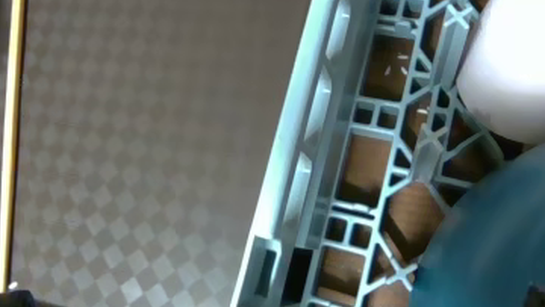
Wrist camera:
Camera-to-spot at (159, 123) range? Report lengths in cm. Around 32.2 cm.
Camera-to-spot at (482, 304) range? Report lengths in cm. Around 16.4 cm.
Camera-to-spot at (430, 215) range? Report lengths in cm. Around 27.1 cm.
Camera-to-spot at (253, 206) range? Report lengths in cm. Around 29.5 cm.
